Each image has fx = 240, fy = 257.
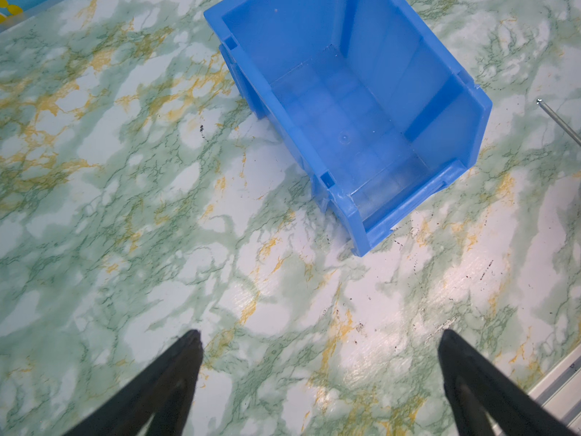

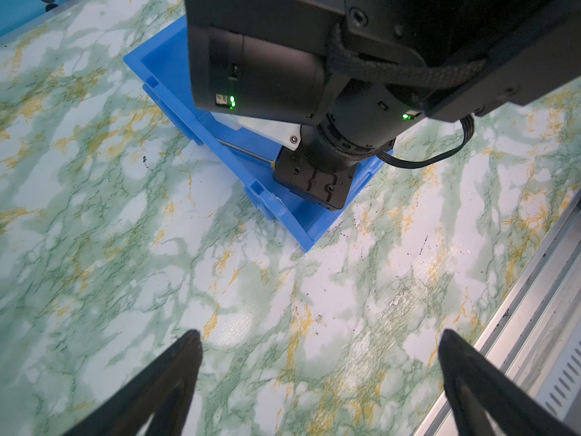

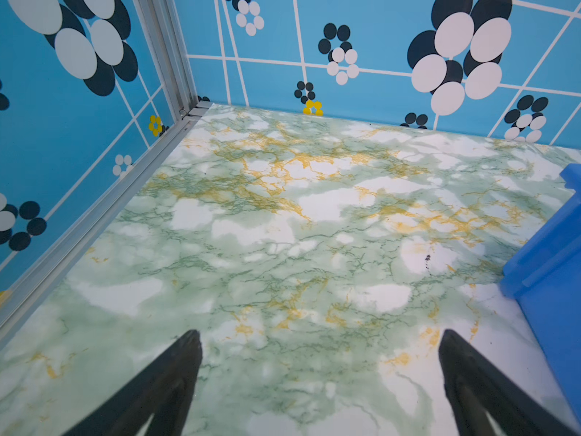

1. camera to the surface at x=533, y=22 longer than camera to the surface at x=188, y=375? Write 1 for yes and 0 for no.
1
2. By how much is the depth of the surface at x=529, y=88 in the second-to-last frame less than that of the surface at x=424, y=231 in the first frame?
20.4 centimeters
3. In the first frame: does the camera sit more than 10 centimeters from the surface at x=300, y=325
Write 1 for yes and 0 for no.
1
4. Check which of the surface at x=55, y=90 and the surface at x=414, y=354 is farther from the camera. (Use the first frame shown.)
The surface at x=55, y=90
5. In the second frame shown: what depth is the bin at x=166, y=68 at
25.8 centimeters
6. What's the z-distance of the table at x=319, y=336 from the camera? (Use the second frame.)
30.3 centimeters
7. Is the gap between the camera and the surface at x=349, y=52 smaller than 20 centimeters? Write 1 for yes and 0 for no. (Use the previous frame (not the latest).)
1
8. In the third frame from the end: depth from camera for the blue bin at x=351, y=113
30.2 centimeters
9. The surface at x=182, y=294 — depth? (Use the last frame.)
21.8 centimeters
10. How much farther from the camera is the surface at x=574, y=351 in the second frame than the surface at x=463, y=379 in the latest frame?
22.3 centimeters
